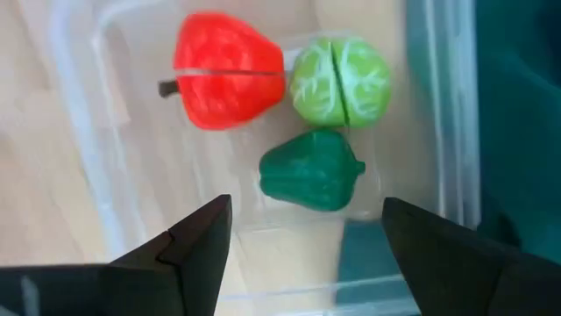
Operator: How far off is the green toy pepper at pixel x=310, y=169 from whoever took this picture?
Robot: 0.15 m
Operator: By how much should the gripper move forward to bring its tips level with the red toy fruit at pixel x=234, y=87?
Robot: 0.04 m
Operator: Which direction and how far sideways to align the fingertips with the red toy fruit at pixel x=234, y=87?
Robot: left 0.03 m
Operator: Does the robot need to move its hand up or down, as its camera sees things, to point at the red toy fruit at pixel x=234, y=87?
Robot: up
